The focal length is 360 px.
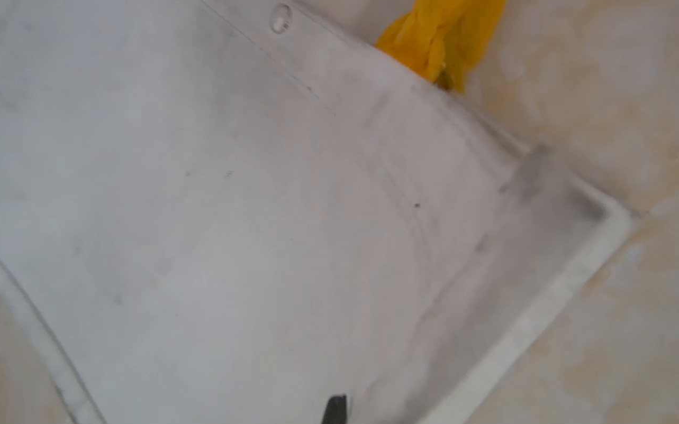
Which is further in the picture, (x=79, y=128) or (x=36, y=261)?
(x=36, y=261)

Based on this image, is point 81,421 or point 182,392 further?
point 81,421

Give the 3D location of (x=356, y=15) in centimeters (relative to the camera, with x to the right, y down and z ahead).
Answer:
(0.7, -7.5, 14.7)

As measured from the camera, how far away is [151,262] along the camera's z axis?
0.586ft

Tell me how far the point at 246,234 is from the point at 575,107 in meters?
0.133

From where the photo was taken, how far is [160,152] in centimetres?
17.3

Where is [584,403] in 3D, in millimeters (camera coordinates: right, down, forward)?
(86, 62, 120)

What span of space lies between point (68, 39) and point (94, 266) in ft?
0.356

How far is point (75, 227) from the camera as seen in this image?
0.651 ft

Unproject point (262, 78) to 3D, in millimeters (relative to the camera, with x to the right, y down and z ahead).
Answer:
(-32, -52, 151)

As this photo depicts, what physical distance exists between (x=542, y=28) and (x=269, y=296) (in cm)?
14.0

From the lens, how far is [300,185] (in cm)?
14.5

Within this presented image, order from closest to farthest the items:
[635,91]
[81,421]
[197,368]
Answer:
[635,91], [197,368], [81,421]

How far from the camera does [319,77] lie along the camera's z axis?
14.0cm

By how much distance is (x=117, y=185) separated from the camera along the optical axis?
184mm

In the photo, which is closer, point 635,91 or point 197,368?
point 635,91

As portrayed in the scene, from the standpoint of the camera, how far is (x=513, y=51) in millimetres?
125

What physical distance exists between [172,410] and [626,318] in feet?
0.652

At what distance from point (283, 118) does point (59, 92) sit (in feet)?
0.426

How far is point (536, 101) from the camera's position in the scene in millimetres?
123

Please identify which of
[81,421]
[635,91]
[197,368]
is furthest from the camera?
[81,421]

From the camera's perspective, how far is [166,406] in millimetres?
178

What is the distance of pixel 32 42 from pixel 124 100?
64mm
